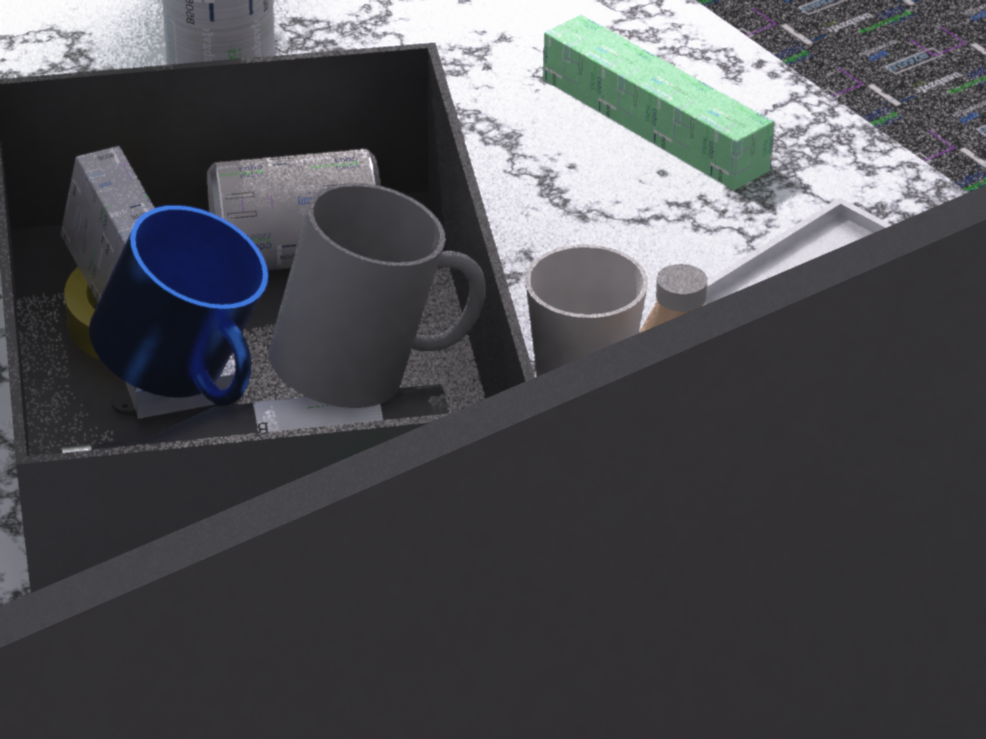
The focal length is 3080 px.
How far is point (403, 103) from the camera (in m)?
2.086
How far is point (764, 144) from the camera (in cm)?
214.1
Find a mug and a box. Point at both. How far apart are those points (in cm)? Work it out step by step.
Mug: at (171, 324), depth ≈ 183.7 cm
Box: at (659, 101), depth ≈ 216.2 cm
Offset across the image ≈ 34.8 cm
Depth offset = 216.2 - 183.7 = 32.5 cm
Straight-line distance = sqrt(offset across the image^2 + depth offset^2) = sqrt(34.8^2 + 32.5^2) = 47.6 cm
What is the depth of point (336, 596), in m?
1.227
